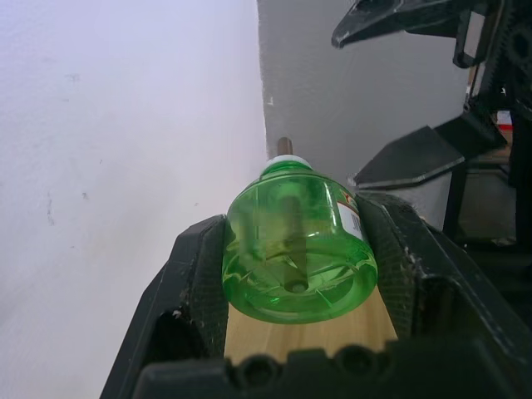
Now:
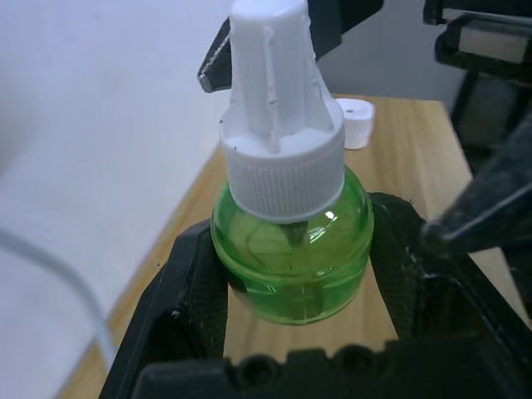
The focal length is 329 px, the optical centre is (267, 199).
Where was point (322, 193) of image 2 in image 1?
moved
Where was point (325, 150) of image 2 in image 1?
moved
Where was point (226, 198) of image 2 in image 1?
moved
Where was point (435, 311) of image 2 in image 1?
on the gripper
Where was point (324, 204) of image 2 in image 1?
moved
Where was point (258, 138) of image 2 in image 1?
moved
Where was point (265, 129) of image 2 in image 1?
moved
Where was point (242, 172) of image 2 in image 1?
moved
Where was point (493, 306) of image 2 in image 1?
on the gripper
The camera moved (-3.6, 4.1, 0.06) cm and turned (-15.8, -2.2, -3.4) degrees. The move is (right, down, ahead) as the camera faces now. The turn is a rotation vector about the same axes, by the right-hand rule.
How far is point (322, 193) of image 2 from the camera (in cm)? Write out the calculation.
Same point in image 1: it moved, so can't triangulate
Depth ≈ 6.7 cm
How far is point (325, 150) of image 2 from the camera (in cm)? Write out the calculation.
Same point in image 1: it moved, so can't triangulate
Depth ≈ 6.2 cm
